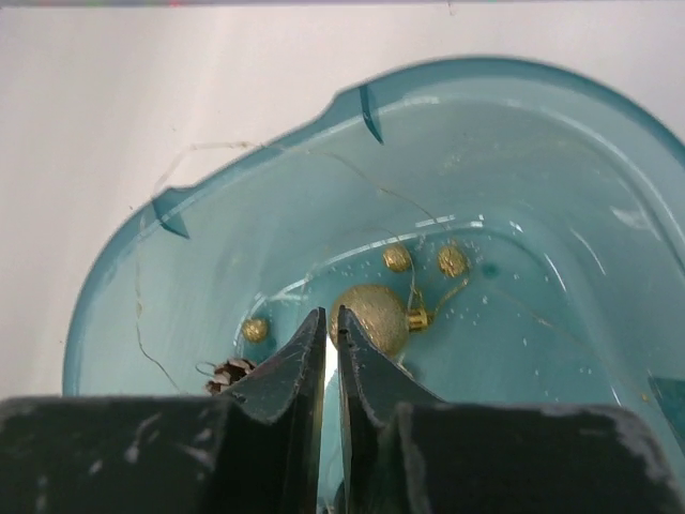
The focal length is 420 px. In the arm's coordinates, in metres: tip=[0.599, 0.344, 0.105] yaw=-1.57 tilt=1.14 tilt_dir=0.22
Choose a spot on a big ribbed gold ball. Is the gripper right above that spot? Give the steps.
Big ribbed gold ball: pixel (379, 310)
Going straight down, the gripper lands at: (372, 324)
Error right in the image: about 0.003 m
Error up in the image: about 0.006 m
Image right, in the arm's axes = (cos(yaw), sin(yaw)) = (cos(-1.57), sin(-1.57)) = (0.001, -1.000)
Image up, in the arm's axes = (-sin(yaw), cos(yaw)) = (1.000, 0.001)
Move = error right * image right + error up * image up = 0.003 * (0.001, -1.000) + 0.006 * (1.000, 0.001) = (0.006, -0.003) m
Goal = tip + move = (0.599, 0.344) + (0.006, -0.003) = (0.605, 0.341) m
Distance to move = sqrt(0.006^2 + (-0.003)^2) = 0.007 m
Lined up (within 0.02 m)? 0.007 < 0.02, so yes
